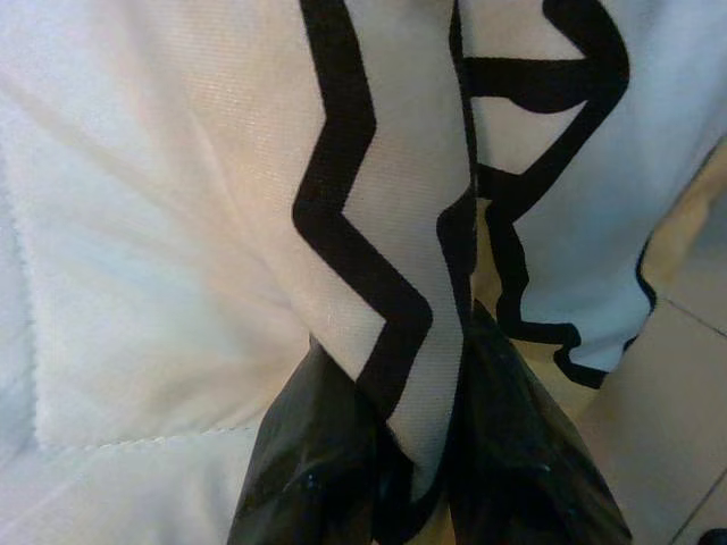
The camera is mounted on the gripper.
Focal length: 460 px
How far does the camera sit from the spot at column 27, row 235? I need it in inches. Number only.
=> 3.5
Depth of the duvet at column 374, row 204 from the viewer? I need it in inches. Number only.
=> 2.3
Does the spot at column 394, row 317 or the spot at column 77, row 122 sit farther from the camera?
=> spot at column 77, row 122
